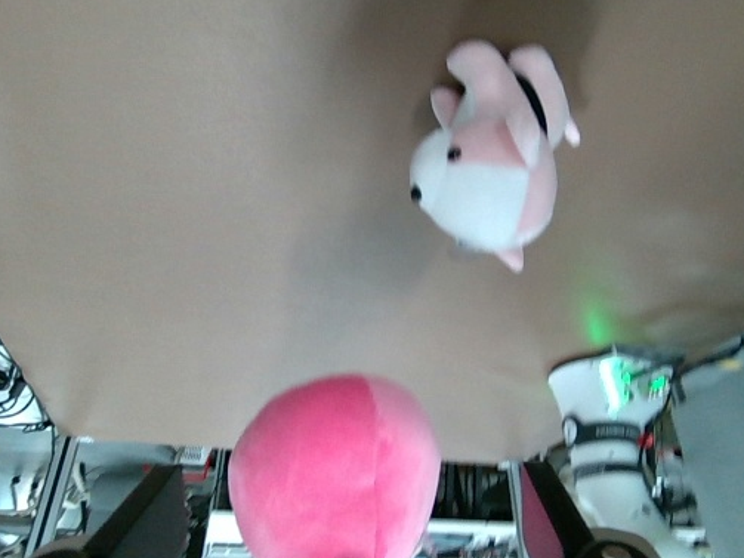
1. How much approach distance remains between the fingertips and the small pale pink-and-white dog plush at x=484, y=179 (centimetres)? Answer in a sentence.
The axial distance from the jaws to the small pale pink-and-white dog plush at x=484, y=179 is 26.3 centimetres.
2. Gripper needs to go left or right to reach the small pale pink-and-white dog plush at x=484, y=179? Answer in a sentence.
For alignment with the small pale pink-and-white dog plush at x=484, y=179, the direction of travel is right.
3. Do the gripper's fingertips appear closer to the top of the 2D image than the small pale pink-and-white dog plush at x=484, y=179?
No.
